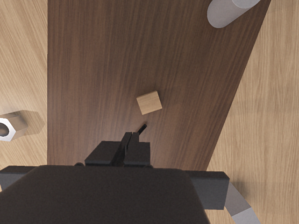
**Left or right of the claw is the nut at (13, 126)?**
left

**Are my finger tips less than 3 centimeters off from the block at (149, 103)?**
nope

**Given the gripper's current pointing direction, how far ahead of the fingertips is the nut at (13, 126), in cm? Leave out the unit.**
3.2

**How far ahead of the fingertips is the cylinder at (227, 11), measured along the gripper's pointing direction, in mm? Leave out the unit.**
18

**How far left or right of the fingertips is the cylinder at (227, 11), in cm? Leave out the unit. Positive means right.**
9.5

